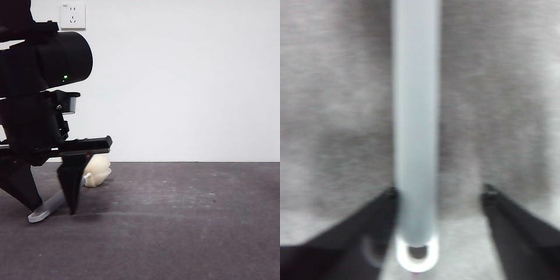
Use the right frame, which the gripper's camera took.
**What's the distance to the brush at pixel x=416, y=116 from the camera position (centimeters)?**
It's 11.3 cm away.

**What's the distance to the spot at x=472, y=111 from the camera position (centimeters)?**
It's 13.2 cm away.

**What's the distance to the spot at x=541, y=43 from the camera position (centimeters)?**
It's 13.3 cm away.

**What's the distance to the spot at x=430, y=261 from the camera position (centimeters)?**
It's 12.6 cm away.

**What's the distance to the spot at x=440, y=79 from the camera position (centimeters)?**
It's 13.2 cm away.

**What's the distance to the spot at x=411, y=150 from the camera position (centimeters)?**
It's 11.5 cm away.

